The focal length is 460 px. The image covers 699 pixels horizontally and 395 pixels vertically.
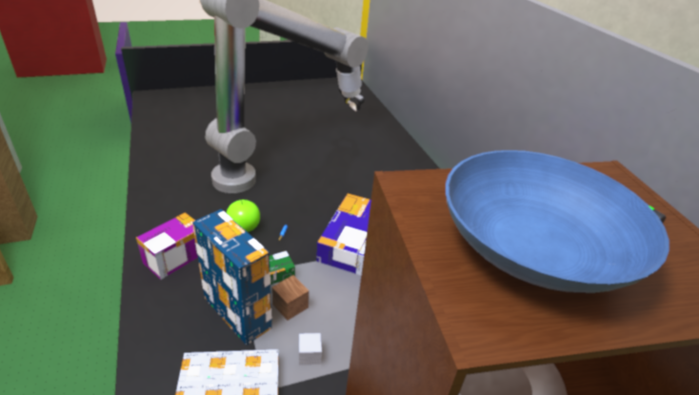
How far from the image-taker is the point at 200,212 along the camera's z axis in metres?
1.20

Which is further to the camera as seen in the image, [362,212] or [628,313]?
[362,212]

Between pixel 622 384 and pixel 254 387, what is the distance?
556 mm

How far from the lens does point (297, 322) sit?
94.8 cm

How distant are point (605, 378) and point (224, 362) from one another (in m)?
0.60

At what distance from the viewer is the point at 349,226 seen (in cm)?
110.8

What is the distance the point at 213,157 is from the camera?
1415 mm

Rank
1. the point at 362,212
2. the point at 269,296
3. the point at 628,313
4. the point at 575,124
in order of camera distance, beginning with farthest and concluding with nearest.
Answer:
the point at 362,212 > the point at 575,124 > the point at 269,296 > the point at 628,313

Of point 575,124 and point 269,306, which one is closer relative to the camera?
point 269,306

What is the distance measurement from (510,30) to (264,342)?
2.954 ft

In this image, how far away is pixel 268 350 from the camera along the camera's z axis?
0.86 m

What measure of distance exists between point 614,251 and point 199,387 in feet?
2.21

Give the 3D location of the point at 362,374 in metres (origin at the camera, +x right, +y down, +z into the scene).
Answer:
(0.018, 0.255, 0.669)

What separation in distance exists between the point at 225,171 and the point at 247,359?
581mm

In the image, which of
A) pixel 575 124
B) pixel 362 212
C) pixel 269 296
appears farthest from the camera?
pixel 362 212

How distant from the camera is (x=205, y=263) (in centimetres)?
88.6

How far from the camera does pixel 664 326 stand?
385 mm

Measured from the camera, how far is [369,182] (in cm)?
137.2

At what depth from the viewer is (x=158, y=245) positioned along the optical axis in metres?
0.98

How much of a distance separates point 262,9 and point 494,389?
92.8 centimetres

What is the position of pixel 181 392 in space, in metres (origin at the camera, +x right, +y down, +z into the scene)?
(-0.285, 0.330, 0.778)

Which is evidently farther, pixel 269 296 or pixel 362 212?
pixel 362 212

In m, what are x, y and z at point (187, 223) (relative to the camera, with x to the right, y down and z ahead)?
(-0.371, 0.059, 1.046)
